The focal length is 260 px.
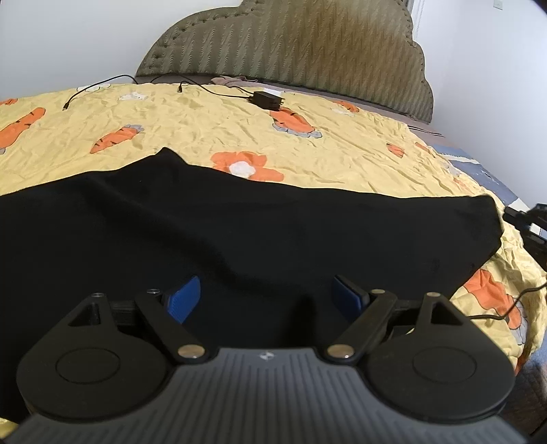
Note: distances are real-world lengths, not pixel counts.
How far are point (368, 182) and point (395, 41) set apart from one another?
4.758 feet

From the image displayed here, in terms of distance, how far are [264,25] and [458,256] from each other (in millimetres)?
1113

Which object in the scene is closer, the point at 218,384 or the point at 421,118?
the point at 218,384

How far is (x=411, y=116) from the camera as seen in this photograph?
163.2 cm

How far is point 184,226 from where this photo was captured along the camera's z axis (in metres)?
0.181

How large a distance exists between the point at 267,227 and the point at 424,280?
16.4 cm

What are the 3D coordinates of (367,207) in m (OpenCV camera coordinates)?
(0.116, -0.009, 0.279)

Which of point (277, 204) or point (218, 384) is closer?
point (218, 384)

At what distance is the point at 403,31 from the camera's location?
1.112 m

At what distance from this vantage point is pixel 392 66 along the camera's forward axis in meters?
1.266

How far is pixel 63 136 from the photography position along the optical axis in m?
0.280

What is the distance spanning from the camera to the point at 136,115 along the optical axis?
0.377 meters

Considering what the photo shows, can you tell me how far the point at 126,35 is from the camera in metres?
0.701

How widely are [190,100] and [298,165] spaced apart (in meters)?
0.294

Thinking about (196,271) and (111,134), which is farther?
(111,134)

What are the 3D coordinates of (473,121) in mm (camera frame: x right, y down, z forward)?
(1648, -758, 1418)

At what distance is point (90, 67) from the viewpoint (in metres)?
0.709

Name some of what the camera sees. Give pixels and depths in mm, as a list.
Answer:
- black charger (265,100): 562 mm
- padded green headboard (291,51): 1008 mm
- yellow bedspread (205,130): 373 mm
